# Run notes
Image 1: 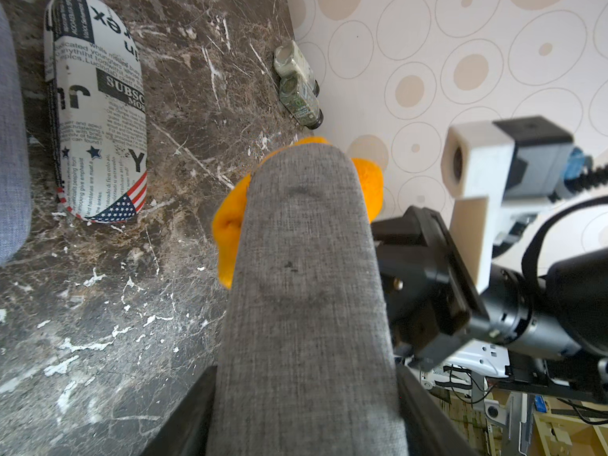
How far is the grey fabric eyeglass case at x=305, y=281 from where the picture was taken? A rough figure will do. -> 97 millimetres.
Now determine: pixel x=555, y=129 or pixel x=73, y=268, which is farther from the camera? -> Pixel x=73, y=268.
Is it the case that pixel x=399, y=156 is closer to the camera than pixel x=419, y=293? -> No.
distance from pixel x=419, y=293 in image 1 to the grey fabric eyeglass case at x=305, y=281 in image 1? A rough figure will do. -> 104 millimetres.
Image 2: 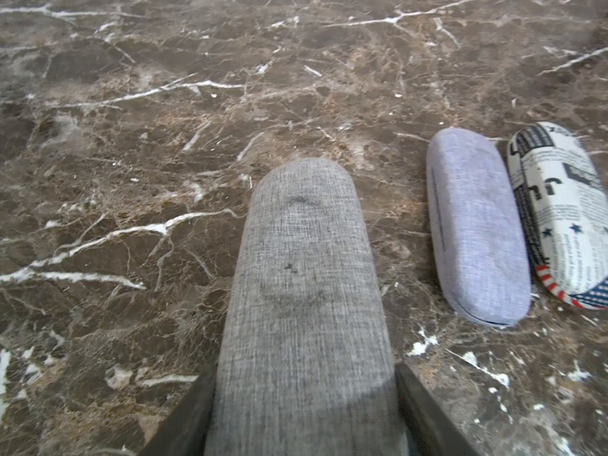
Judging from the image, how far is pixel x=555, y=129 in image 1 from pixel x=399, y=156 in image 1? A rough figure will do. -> 516 millimetres.
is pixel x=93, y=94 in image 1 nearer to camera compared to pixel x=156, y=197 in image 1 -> Yes.
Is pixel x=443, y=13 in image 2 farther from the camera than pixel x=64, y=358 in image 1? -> Yes.
